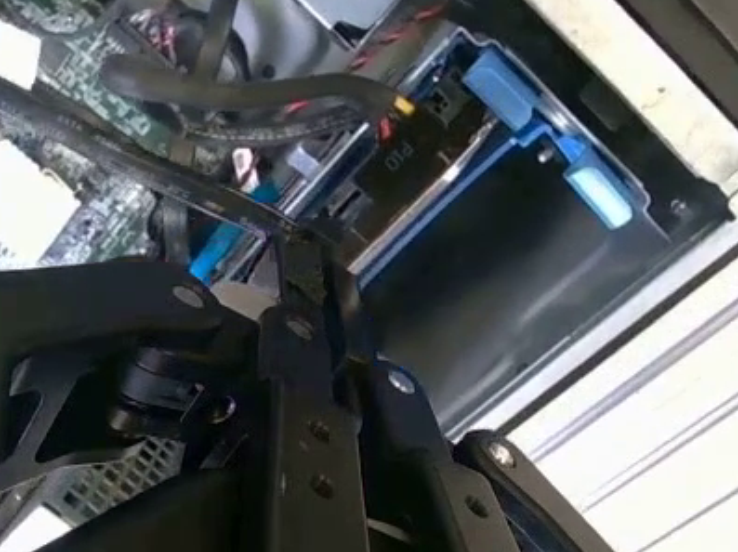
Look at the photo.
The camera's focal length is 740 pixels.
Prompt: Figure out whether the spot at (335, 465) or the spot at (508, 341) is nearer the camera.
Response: The spot at (335, 465), by the look of it.

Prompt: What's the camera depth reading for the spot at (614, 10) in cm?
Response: Maybe 14.5 cm.

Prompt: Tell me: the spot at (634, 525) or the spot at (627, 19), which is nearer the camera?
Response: The spot at (627, 19) sits closer.

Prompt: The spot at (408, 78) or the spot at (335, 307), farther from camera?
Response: The spot at (408, 78) is the farther one.

